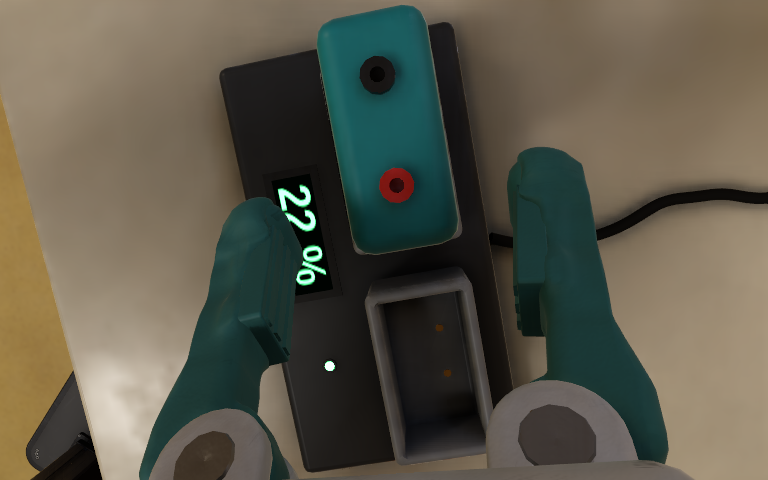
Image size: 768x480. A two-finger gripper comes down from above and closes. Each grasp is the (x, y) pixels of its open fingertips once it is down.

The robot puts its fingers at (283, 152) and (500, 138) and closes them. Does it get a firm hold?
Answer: Yes

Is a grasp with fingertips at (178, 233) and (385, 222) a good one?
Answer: No

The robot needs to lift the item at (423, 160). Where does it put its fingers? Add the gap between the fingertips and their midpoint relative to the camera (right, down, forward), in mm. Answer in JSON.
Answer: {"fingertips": [[310, 156], [473, 126]], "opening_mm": 52, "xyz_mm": [2, -31, 151]}

